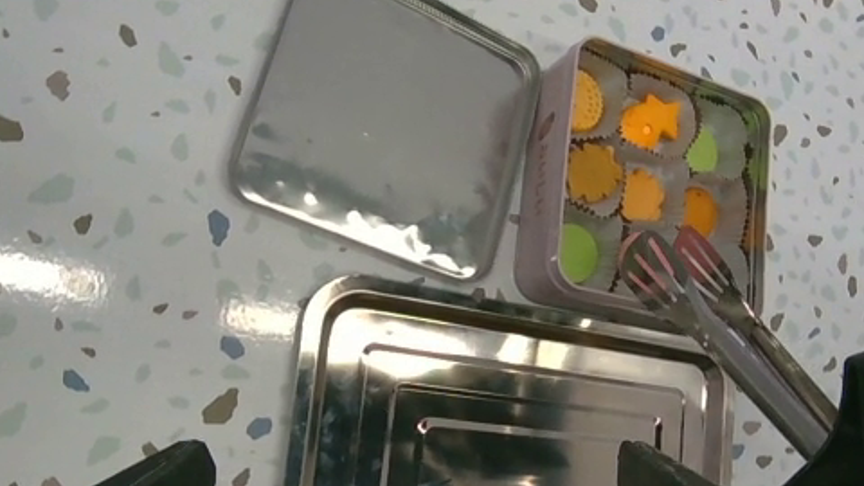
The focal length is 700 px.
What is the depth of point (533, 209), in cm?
49.0
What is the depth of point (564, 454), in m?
0.504
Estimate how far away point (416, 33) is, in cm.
48.8
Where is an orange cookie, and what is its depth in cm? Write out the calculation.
Position in the image: (589, 98)
Edge pixels: (585, 131), (591, 74)
Apparent size = sqrt((591 - 585)^2 + (131 - 74)^2) = 57 px
Real size: about 4.3 cm
Depth = focal length * real size / apparent size = 700 * 4.3 / 57 = 52.8 cm
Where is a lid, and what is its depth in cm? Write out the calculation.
Position in the image: (393, 108)
Edge pixels: (265, 68), (518, 157)
Apparent size = sqrt((518 - 265)^2 + (157 - 68)^2) = 268 px
Real size: about 18.3 cm
Depth = focal length * real size / apparent size = 700 * 18.3 / 268 = 47.8 cm
